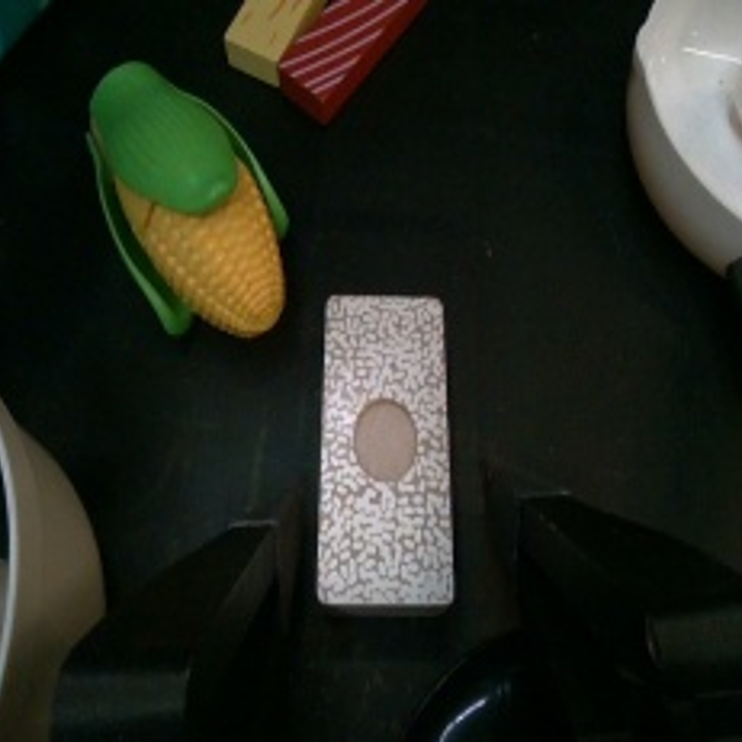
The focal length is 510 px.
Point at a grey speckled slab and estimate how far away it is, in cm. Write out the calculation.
Pixel: (387, 435)
Edges: (322, 454), (444, 454)
Size in pixels = 444 - 322 = 122 px
Physical size: about 3.4 cm
Depth = focal length * physical size / size in pixels = 510 * 3.4 / 122 = 14.2 cm
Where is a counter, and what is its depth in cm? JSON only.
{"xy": [583, 354], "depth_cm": 17.9}
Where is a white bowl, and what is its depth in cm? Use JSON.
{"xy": [727, 130], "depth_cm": 20.7}
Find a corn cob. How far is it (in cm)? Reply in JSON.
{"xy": [197, 210], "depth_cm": 14.2}
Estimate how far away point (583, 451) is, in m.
0.168
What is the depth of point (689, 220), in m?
0.175
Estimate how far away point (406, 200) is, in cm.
19.5
